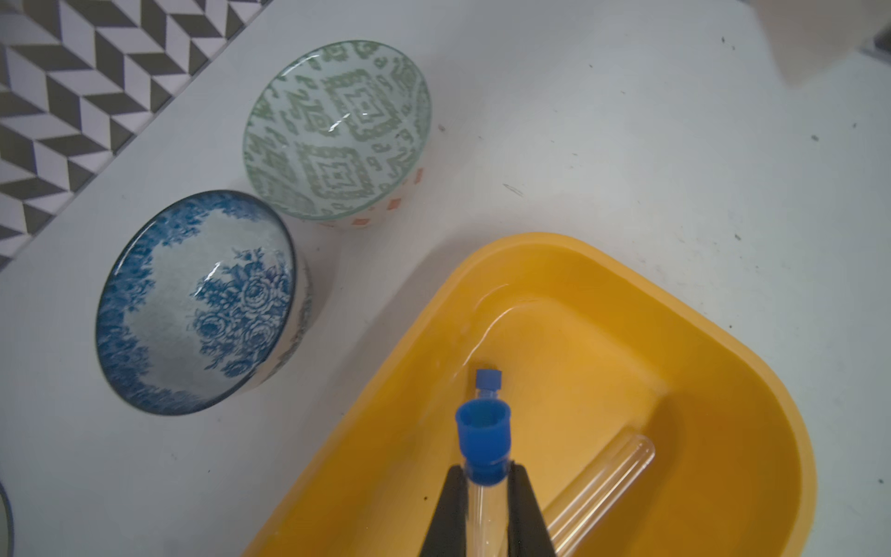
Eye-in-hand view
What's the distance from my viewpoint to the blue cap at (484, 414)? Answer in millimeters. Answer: 86
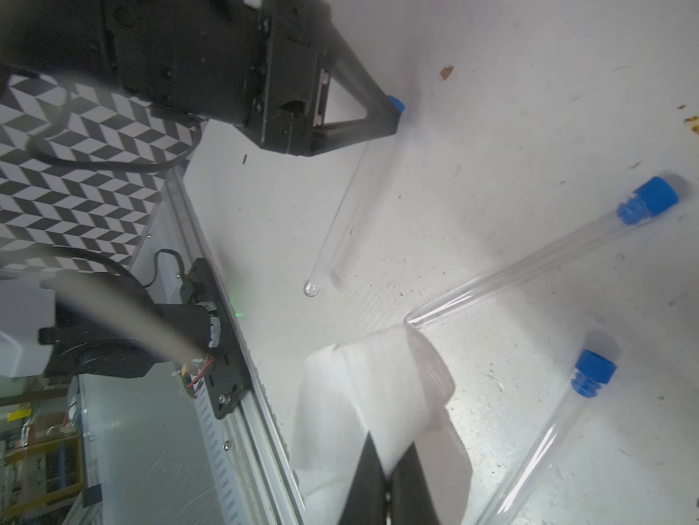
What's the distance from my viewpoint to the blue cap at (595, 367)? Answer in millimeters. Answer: 152
